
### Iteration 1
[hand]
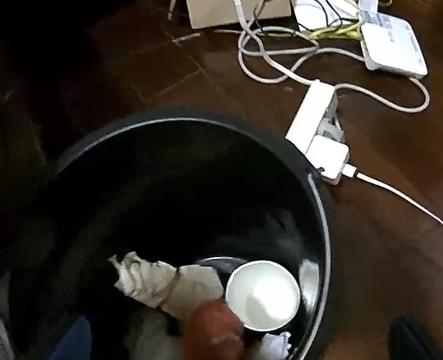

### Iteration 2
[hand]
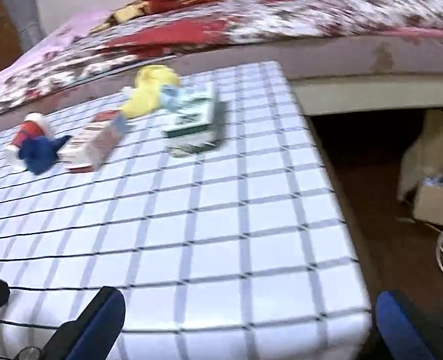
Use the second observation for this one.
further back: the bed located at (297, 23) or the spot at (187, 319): the bed located at (297, 23)
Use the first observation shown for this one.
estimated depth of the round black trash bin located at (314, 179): 8.8 inches

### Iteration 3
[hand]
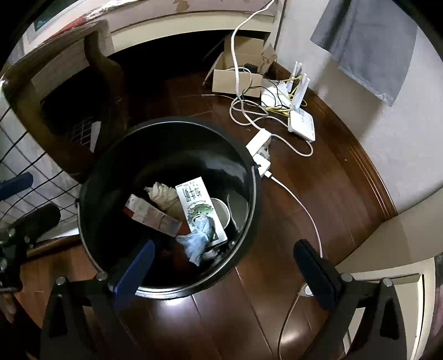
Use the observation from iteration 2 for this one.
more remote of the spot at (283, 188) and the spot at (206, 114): the spot at (206, 114)
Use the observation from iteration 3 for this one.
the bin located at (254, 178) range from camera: 7.3 inches
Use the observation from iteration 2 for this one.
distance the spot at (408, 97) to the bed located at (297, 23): 14.2 inches
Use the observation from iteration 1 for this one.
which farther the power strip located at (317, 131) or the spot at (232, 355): the power strip located at (317, 131)
